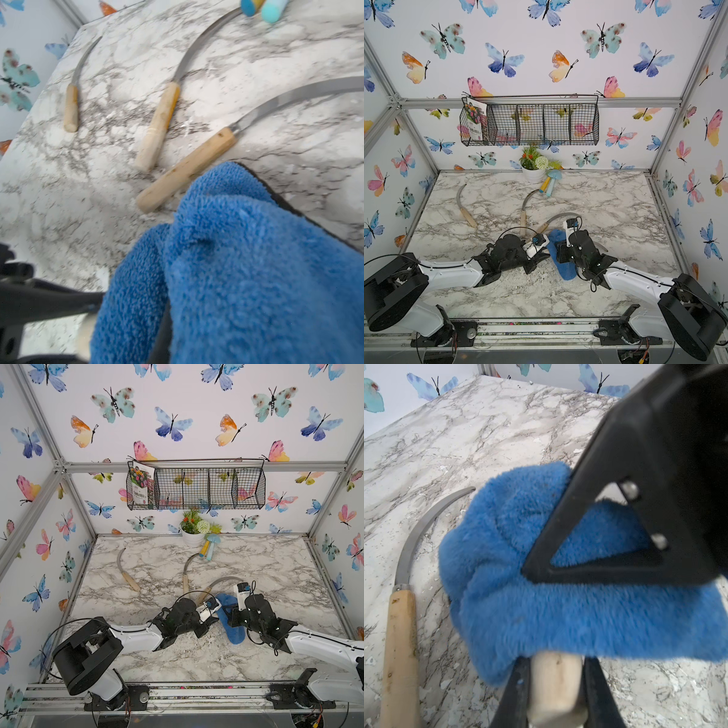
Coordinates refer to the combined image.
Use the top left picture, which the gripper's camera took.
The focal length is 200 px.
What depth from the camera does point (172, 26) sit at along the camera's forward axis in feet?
1.24

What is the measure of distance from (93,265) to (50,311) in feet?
0.58

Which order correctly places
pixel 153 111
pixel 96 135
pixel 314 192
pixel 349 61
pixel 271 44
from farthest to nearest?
pixel 96 135, pixel 153 111, pixel 271 44, pixel 349 61, pixel 314 192

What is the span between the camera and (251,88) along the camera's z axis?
0.795 ft

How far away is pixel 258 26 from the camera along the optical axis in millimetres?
275

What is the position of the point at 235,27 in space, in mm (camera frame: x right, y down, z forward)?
(79, -213, 296)

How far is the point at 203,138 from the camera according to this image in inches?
9.74

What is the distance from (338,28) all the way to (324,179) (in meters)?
0.17

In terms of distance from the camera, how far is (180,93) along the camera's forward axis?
29.6cm

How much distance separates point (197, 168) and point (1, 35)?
2.118 ft

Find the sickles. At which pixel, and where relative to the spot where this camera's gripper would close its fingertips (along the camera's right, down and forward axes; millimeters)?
(159, 123), offset (-31, -120, 168)

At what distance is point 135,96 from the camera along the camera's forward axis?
34.7 centimetres

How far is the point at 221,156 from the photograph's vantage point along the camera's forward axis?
227 millimetres

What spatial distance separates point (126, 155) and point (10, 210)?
27.8 centimetres

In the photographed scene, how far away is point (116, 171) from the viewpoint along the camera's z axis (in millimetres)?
298

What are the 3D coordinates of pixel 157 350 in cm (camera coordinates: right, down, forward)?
(-0.7, 4.7, 6.2)

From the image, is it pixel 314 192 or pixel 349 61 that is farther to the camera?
pixel 349 61

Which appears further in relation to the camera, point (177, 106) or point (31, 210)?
point (31, 210)
